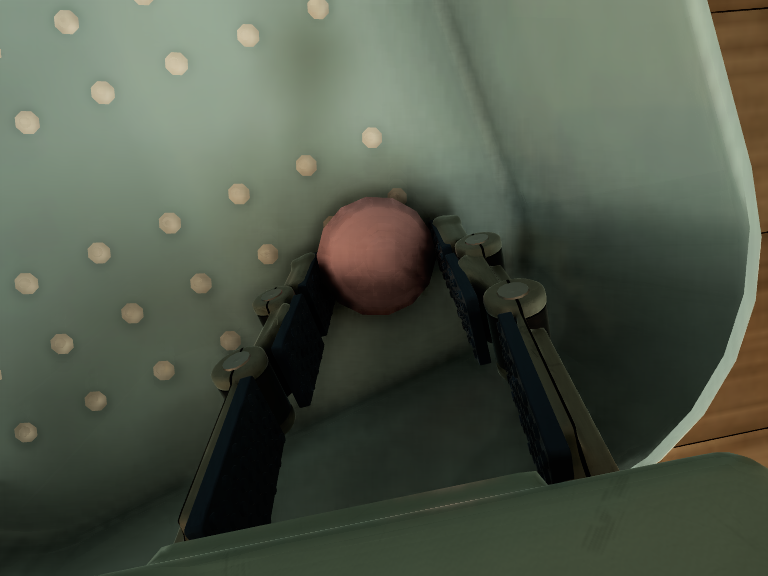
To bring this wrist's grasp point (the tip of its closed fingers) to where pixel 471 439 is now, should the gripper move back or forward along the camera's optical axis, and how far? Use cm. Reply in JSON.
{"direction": "back", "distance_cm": 3.1}

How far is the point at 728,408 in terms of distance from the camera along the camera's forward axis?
28.2cm

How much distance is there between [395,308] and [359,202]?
4.7 cm

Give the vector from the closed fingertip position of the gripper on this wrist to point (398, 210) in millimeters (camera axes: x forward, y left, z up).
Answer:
(-5, -7, 28)

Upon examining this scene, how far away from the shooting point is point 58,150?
0.588 feet

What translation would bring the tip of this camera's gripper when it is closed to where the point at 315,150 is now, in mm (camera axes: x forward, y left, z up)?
(23, 30, 60)

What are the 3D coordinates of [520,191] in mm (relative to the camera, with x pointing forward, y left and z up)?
(198, -65, 46)

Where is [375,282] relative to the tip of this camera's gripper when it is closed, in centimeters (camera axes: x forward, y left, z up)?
(-1.1, 0.2, -0.1)

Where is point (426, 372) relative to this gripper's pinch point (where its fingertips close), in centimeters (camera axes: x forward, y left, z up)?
(3.7, -2.2, -4.5)

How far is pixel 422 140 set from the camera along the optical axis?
0.652ft

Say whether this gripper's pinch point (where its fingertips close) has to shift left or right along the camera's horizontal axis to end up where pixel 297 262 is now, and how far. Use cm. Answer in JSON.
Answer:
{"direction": "left", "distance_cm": 3.6}

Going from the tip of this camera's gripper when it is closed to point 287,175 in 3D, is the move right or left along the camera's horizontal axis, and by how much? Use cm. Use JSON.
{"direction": "left", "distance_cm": 4.3}

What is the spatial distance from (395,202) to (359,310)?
4.8 centimetres

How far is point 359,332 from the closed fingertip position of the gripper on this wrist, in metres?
0.045

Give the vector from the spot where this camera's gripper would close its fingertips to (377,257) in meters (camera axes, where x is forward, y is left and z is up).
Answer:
(-0.013, 0.001, 0.008)

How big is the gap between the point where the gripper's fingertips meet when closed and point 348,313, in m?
0.040

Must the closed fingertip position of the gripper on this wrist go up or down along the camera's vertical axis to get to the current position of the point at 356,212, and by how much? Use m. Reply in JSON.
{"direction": "up", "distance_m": 0.027}

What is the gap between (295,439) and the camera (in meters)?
0.197

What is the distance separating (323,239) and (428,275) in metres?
0.046

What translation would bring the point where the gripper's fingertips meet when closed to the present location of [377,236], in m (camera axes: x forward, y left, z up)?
(-0.013, 0.001, 0.016)
